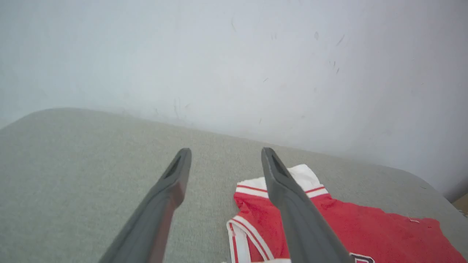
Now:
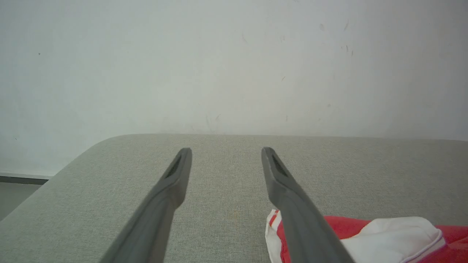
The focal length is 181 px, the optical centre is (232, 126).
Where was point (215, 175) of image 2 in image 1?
hidden
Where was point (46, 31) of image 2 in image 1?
out of view
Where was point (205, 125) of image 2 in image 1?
[170, 113]
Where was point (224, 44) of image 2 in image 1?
[209, 30]
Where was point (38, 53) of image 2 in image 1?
out of view
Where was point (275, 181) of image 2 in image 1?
on the gripper
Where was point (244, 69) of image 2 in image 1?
[226, 64]
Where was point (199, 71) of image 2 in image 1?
[174, 53]
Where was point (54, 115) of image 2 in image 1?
out of view
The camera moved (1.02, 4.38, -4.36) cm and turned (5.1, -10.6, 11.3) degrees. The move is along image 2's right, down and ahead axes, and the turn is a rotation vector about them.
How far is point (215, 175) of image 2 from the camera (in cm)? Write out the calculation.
Match in image 1: hidden, so can't triangulate
Estimated depth ≈ 31.6 cm
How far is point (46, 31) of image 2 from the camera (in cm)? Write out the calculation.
Match in image 1: out of view, so can't triangulate
Estimated depth ≈ 51.0 cm
